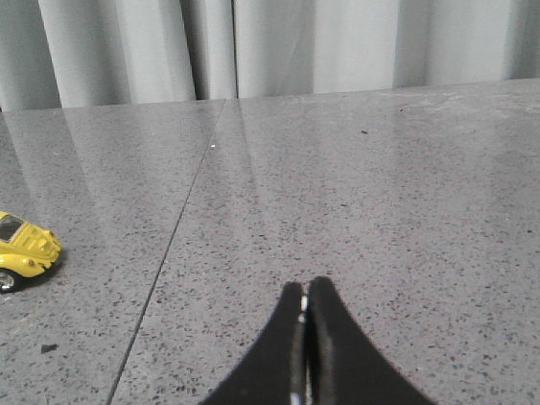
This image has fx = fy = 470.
Q: how much do we shift the wrist sideways to center the fingers on the yellow beetle
Give it in inches.
A: 6.5 to the left
